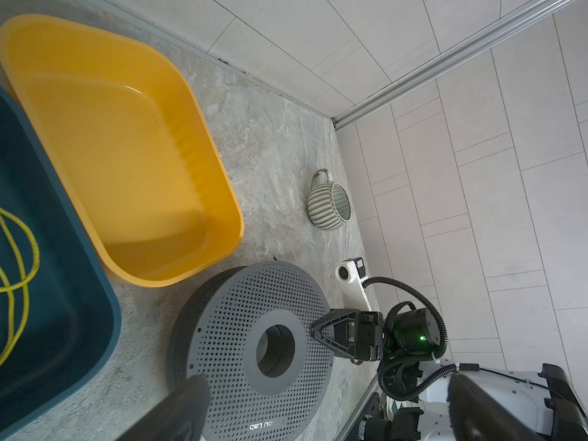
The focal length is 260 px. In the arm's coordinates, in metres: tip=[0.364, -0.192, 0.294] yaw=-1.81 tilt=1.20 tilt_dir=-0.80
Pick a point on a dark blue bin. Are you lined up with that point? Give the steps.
Dark blue bin: at (64, 347)
Spot straight below the gripper: (84, 382)
Error right in the picture ≈ -0.024 m
Error up in the picture ≈ 0.027 m
Picture right, in the arm's axes = (cos(yaw), sin(yaw)) = (cos(-1.81), sin(-1.81)) = (-0.237, -0.972)
Picture up, in the arm's axes = (-sin(yaw), cos(yaw)) = (0.972, -0.237)
Move = error right * picture right + error up * picture up = -0.024 * (-0.237, -0.972) + 0.027 * (0.972, -0.237) = (0.032, 0.017) m
Target = tip + move = (0.364, -0.192) + (0.032, 0.017) = (0.396, -0.175) m
Distance to move = sqrt(0.032^2 + 0.017^2) = 0.036 m
Lined up (within 0.02 m)? 0.036 >= 0.02, so no
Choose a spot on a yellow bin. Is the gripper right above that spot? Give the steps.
Yellow bin: at (107, 99)
Spot straight below the gripper: (84, 382)
Error right in the picture ≈ -0.069 m (as if seen from straight overhead; perspective puts the point's pixel right of the landing spot)
Error up in the picture ≈ 0.281 m
Picture right, in the arm's axes = (cos(yaw), sin(yaw)) = (cos(-1.81), sin(-1.81)) = (-0.237, -0.972)
Picture up, in the arm's axes = (-sin(yaw), cos(yaw)) = (0.972, -0.237)
Move = error right * picture right + error up * picture up = -0.069 * (-0.237, -0.972) + 0.281 * (0.972, -0.237) = (0.289, 0.000) m
Target = tip + move = (0.364, -0.192) + (0.289, 0.000) = (0.653, -0.192) m
Distance to move = sqrt(0.289^2 + 0.000^2) = 0.289 m
Lined up (within 0.02 m)? 0.289 >= 0.02, so no
